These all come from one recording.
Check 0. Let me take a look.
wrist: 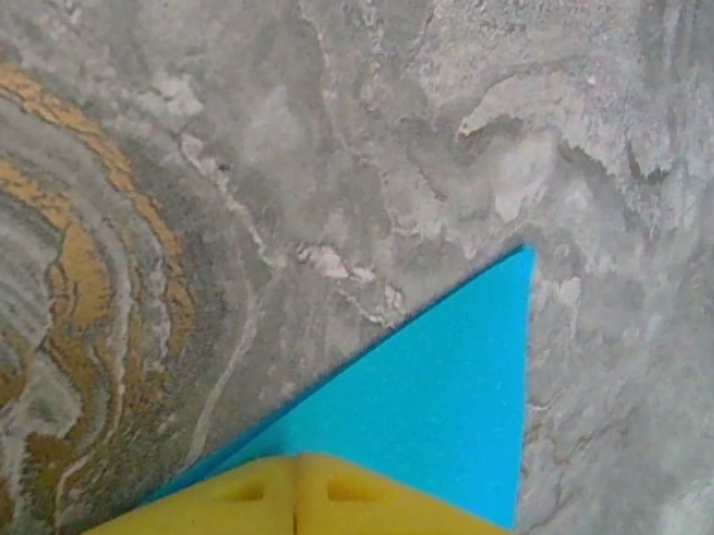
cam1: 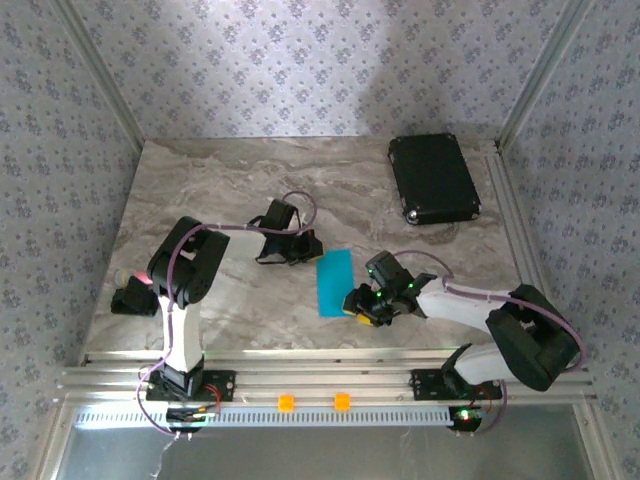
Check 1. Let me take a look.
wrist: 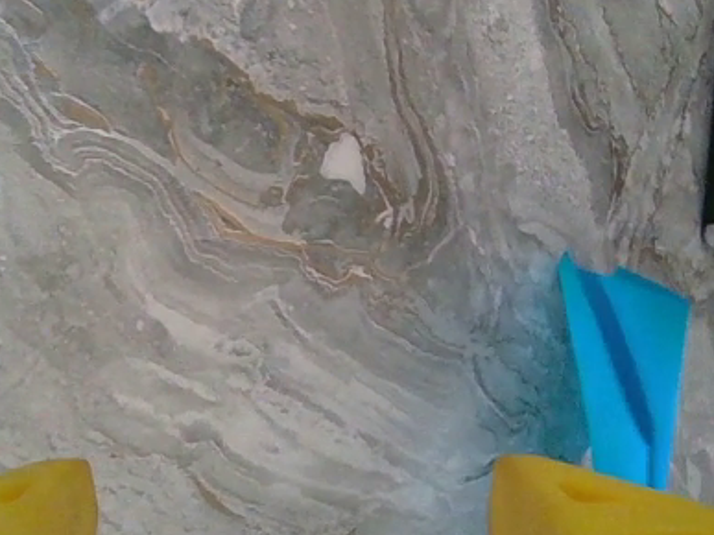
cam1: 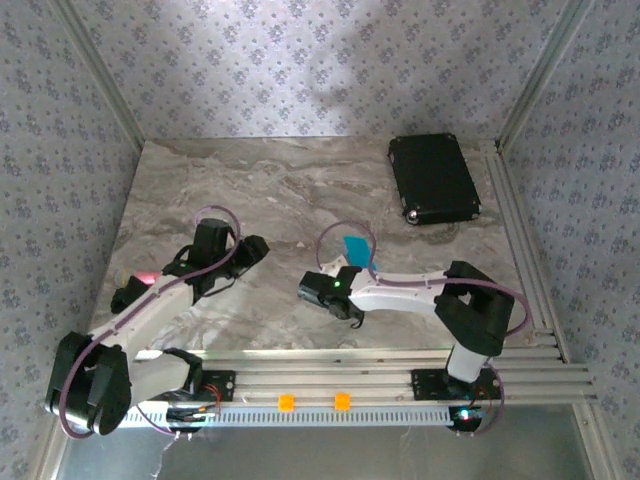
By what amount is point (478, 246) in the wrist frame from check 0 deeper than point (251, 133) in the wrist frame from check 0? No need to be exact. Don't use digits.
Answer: five centimetres
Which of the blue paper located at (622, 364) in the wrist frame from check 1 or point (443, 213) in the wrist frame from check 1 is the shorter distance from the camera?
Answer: point (443, 213) in the wrist frame from check 1
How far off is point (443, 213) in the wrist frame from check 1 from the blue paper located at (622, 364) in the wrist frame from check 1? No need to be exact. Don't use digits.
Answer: twelve centimetres
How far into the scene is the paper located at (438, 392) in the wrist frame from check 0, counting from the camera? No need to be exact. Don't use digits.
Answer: twelve centimetres
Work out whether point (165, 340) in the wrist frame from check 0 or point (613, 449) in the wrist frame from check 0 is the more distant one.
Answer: point (613, 449) in the wrist frame from check 0
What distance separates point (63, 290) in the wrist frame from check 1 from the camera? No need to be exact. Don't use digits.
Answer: seventeen centimetres
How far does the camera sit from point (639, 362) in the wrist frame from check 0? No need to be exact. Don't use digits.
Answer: twenty-three centimetres
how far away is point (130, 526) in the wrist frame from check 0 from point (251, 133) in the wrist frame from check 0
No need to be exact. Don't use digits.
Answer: four centimetres
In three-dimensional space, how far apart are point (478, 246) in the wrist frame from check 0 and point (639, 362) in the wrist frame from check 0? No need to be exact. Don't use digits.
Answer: twelve centimetres
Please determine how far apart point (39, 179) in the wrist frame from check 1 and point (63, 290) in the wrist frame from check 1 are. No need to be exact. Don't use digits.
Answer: three centimetres
